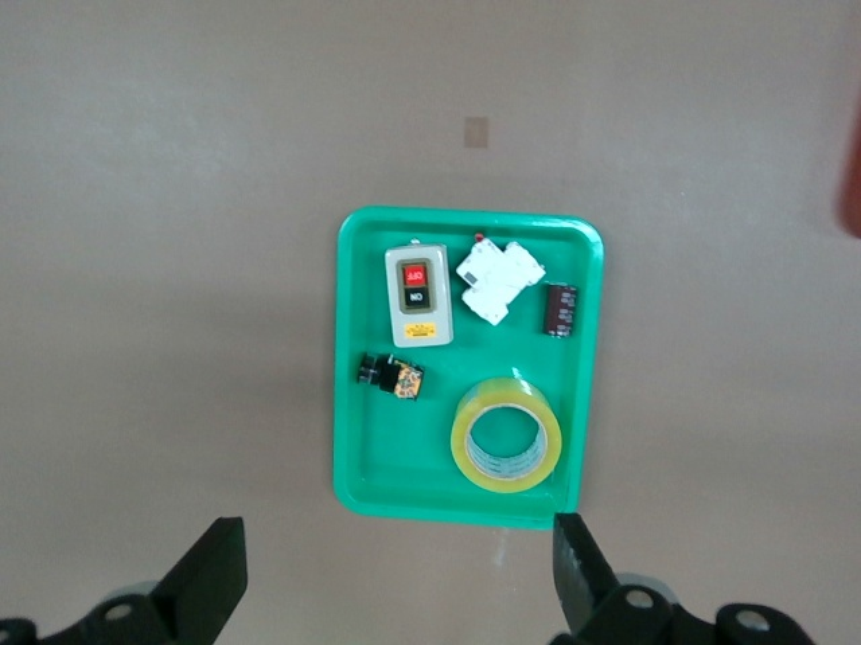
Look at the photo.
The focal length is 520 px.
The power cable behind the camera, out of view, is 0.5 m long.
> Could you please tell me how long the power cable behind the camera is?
0.5 m
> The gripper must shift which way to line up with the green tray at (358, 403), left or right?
left
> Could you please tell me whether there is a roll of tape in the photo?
Yes, there is a roll of tape in the photo.
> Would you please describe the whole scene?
A green tray sits on a plain greyish-beige surface, holding a roll of yellowish tape, a grey switch box with red and black buttons, a white plastic part, a dark cylindrical component and a small black component. Two black gripper fingers reach in from the bottom corners, and part of a red object shows at the right edge.
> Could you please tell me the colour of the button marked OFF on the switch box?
The button marked OFF is red.
